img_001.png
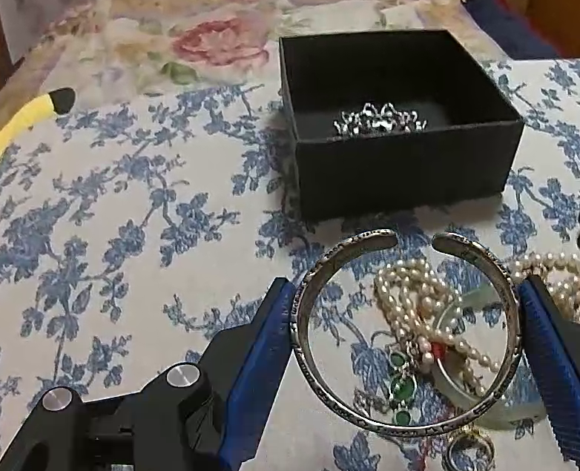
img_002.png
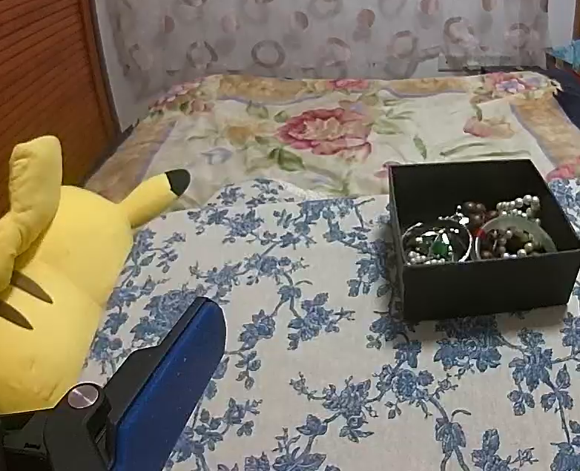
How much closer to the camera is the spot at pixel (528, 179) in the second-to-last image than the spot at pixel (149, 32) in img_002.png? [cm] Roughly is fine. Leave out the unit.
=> 178
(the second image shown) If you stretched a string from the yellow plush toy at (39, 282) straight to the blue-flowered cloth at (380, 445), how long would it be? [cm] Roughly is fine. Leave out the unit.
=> 50
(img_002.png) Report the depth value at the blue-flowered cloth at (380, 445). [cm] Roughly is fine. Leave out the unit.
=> 25
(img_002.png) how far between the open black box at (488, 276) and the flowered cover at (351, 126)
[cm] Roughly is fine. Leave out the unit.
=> 99
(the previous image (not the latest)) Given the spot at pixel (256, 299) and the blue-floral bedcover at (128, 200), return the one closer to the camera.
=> spot at pixel (256, 299)
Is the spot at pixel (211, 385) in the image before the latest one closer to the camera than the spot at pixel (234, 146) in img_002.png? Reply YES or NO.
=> YES
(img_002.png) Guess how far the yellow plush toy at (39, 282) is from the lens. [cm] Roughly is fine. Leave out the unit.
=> 56
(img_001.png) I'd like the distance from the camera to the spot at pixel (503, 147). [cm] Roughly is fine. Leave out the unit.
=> 23
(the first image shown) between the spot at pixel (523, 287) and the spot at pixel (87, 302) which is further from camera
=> spot at pixel (87, 302)
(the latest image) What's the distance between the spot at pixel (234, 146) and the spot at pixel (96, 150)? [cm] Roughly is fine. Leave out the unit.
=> 43
